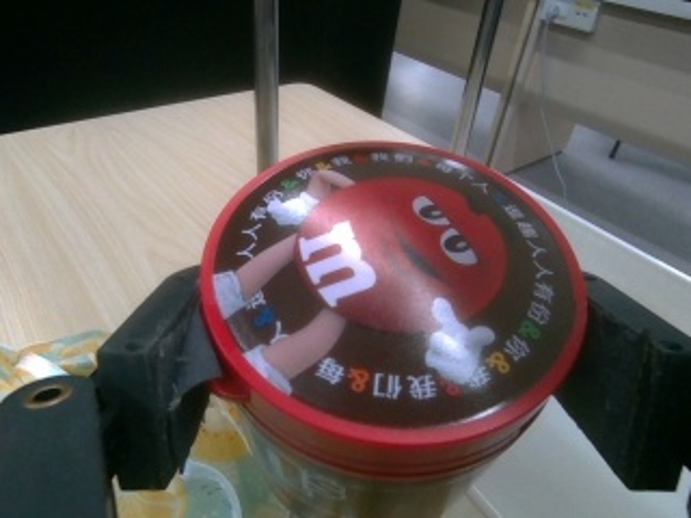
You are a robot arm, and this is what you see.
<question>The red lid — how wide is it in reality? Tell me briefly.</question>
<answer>The true width of the red lid is 0.063 meters.</answer>
